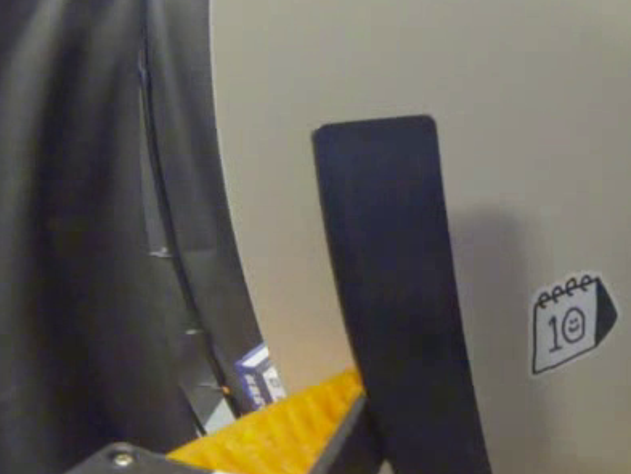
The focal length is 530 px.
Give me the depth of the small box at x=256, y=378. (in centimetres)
70.7cm.
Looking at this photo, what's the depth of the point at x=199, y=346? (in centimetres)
105.5cm.
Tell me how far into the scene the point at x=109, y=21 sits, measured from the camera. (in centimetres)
83.9cm.
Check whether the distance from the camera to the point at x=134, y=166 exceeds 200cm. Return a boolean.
False
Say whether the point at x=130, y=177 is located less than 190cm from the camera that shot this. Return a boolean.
True
